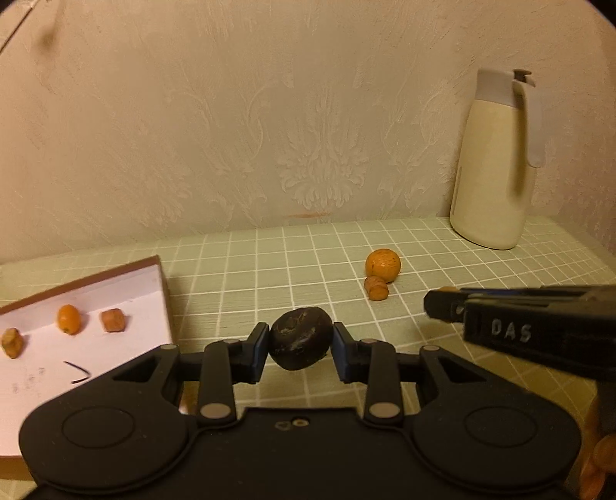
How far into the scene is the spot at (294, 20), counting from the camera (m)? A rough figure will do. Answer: Its depth is about 0.29 m.
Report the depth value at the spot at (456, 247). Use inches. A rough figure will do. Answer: Maybe 15 in.
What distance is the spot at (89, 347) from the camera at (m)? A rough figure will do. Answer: About 0.22 m.
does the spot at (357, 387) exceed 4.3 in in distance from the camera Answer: Yes
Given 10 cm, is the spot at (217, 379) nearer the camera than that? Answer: Yes
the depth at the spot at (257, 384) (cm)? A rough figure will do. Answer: 21 cm from the camera.
